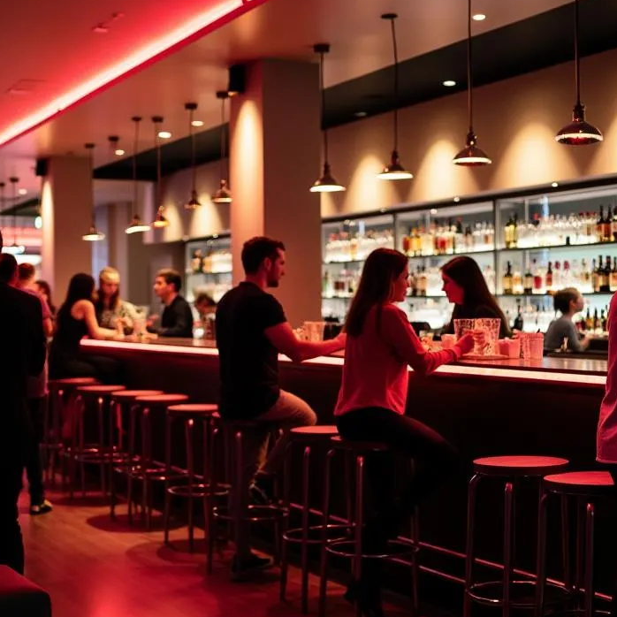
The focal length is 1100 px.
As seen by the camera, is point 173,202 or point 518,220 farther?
point 173,202

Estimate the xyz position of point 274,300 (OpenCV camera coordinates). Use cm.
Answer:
(-16, -4, 523)

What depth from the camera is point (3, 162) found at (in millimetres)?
12833

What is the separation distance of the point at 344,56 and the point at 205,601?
13.6 ft

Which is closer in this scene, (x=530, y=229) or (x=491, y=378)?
(x=491, y=378)

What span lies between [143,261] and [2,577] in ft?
47.5

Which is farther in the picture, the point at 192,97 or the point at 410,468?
the point at 192,97

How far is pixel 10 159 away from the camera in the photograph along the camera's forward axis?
1263 centimetres

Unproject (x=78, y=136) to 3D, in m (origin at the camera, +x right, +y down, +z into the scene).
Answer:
(-2.34, -1.74, 11.14)

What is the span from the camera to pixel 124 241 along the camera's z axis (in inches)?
693

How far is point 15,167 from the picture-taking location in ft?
43.5

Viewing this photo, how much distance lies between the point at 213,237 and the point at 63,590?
9475mm

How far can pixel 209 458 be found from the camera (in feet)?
22.4

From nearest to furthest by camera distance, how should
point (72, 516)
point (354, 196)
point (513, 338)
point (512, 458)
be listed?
point (512, 458) → point (513, 338) → point (72, 516) → point (354, 196)

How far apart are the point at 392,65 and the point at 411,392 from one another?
3933mm

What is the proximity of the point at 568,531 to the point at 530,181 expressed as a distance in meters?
4.72

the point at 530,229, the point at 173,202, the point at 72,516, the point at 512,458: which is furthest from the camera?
the point at 173,202

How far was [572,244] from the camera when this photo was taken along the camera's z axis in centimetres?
838

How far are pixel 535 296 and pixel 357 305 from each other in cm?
464

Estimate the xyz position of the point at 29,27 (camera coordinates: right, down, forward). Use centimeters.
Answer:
(-190, -191, 750)

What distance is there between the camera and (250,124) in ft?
25.8

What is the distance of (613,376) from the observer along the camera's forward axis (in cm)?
345

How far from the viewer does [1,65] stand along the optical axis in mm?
8685
